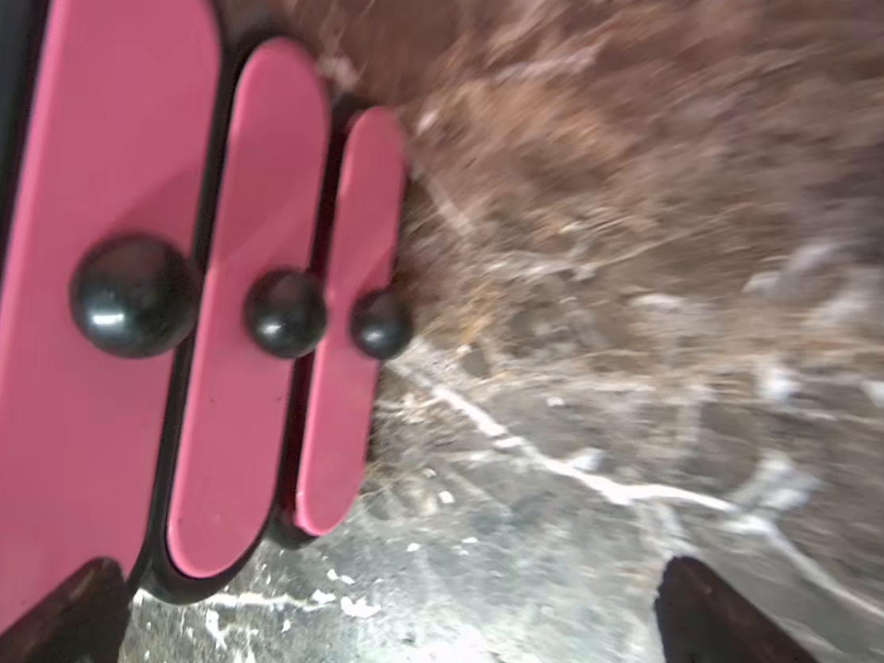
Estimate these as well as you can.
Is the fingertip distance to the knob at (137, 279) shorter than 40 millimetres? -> No
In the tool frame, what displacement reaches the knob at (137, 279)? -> 62 millimetres left, 29 millimetres up, 54 millimetres forward
